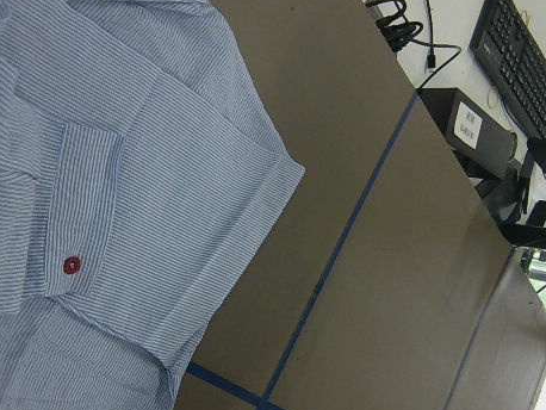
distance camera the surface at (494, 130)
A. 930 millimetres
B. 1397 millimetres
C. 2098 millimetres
A
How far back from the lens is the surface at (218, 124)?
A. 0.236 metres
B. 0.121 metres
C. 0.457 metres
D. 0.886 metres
C
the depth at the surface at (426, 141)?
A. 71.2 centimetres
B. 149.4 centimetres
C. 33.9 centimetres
A
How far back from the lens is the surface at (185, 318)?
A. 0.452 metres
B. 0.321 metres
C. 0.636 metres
A
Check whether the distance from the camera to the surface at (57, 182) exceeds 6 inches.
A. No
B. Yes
B
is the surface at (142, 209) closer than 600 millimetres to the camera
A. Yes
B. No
A
